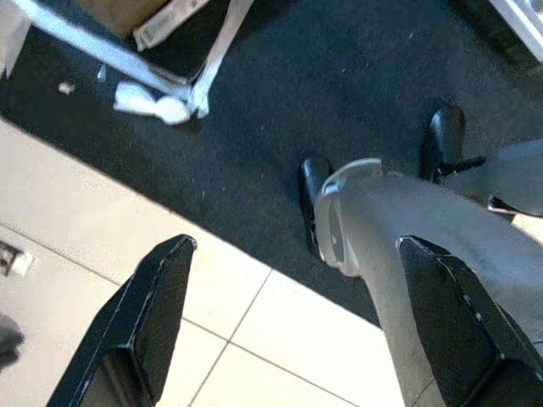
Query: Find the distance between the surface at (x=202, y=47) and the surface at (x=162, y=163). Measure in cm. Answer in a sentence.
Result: Measured point to point, the surface at (x=202, y=47) and the surface at (x=162, y=163) are 21.8 cm apart.
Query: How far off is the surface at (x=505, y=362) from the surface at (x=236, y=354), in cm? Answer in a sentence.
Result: Measured in 3D, the distance from the surface at (x=236, y=354) to the surface at (x=505, y=362) is 72.6 cm.
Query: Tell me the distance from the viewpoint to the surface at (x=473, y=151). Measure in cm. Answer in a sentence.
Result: Looking through the camera, the surface at (x=473, y=151) is about 65.0 cm away.
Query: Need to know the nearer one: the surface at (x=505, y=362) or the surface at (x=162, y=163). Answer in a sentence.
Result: Of the surface at (x=505, y=362) and the surface at (x=162, y=163), the shallower in depth is the surface at (x=505, y=362).
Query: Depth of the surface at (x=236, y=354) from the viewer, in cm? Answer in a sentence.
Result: The surface at (x=236, y=354) has a depth from the camera of 71.8 cm.
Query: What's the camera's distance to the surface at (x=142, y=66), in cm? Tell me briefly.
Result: The scene depth at the surface at (x=142, y=66) is 60.0 cm.
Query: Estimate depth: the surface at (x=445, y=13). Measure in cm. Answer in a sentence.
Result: Measured from the camera, the surface at (x=445, y=13) is 60.7 cm away.
